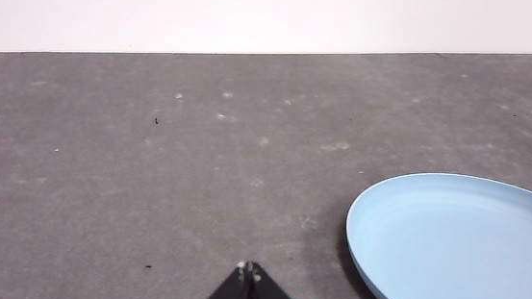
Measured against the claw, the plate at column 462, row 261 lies right.
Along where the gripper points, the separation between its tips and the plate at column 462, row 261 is 163 millimetres.
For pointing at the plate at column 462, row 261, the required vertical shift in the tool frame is down.
